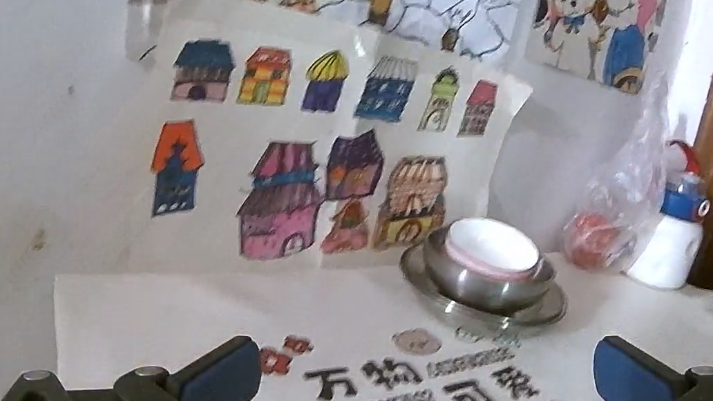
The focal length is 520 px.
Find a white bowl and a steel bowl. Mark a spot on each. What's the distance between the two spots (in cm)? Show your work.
White bowl: at (488, 247), depth: about 46.2 cm
Steel bowl: at (499, 296), depth: about 42.5 cm
Offset in the image plane: about 4.0 cm
Depth offset = 46.2 - 42.5 = 3.7 cm
Total distance = sqrt(offset in the image plane^2 + depth offset^2) = sqrt(4.0^2 + 3.7^2) = 5.4 cm
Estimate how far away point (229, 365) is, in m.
0.115
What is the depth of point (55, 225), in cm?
33.1
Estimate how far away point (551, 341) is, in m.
0.462
